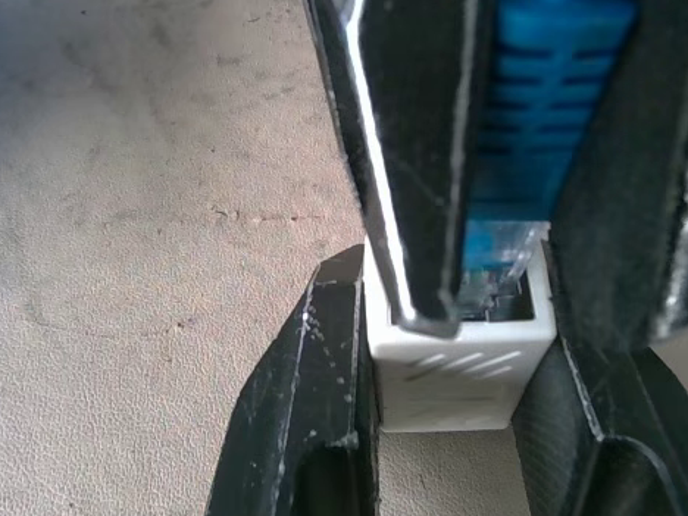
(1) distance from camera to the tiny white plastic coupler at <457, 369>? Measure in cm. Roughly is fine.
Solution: 8 cm
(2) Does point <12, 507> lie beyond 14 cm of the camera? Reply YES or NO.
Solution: NO
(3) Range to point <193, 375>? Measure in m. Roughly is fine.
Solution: 0.10 m
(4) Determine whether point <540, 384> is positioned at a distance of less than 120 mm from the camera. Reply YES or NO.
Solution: YES
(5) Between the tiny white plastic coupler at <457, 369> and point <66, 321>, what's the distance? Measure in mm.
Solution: 67 mm
